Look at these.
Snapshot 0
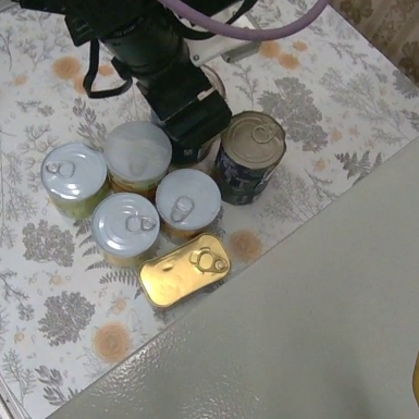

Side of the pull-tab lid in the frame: left.
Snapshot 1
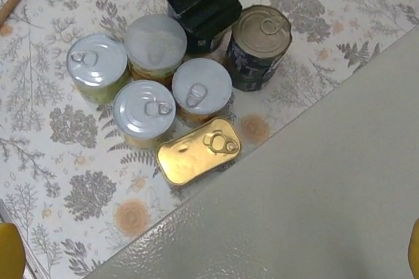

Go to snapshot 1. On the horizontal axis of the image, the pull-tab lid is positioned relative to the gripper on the left.
